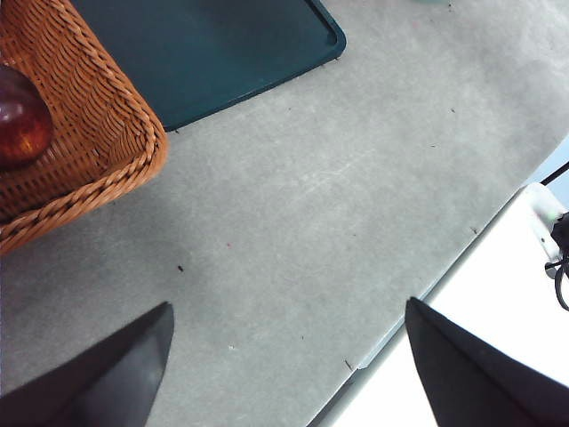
[request] does the gripper need to shift left to line up with the apple
Answer yes or no.
[reply] yes
[request] What lateral offset do the fingertips have to make up to be aligned with the basket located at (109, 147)? (in millimeters)
[reply] left by 136mm
[request] How far is the basket beyond where the jaws currently end, along the gripper axis? (in millimeters)
[reply] 195mm
[request] Please estimate how far the apple lies ahead of the gripper tips along its pointing axis. (in millimeters)
[reply] 149mm
